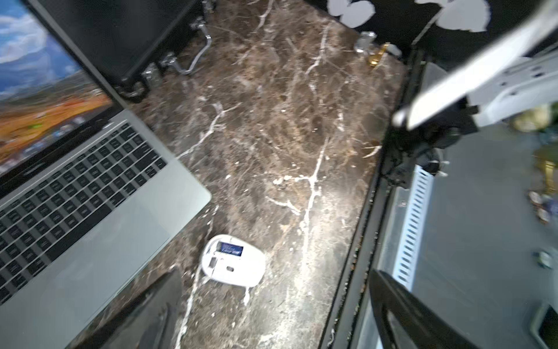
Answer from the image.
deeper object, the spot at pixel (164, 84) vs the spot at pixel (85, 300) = spot at pixel (164, 84)
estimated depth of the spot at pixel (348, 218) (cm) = 38.1
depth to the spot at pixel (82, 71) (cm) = 28.0
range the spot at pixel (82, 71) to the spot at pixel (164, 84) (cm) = 12.1
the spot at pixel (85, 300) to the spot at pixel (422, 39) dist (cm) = 89.3
